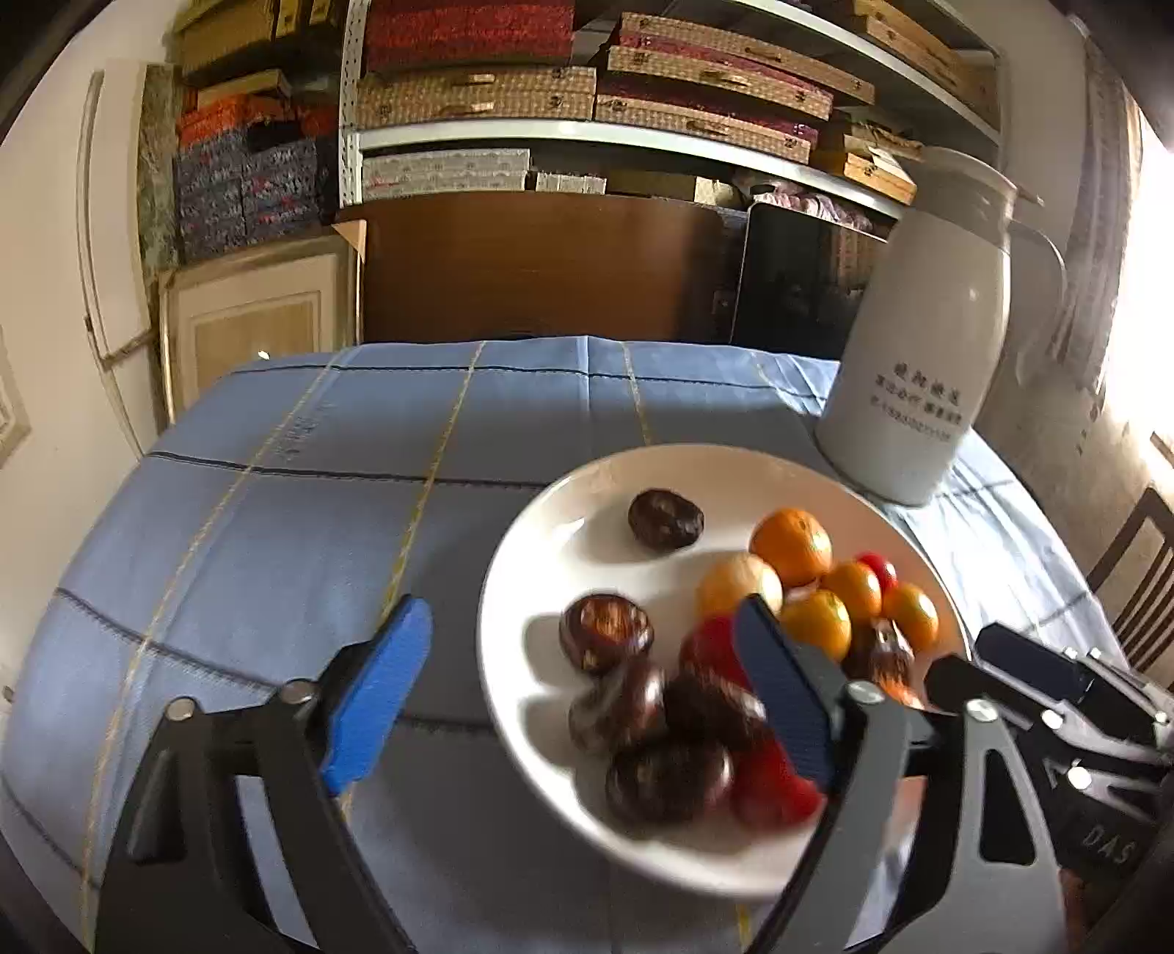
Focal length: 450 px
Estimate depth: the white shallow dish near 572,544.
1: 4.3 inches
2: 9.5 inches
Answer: 2
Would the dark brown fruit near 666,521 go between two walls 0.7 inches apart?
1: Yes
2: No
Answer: 2
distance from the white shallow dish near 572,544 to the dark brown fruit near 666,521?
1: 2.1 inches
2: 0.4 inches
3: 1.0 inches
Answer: 1
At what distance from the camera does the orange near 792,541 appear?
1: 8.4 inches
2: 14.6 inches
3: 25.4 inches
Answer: 1
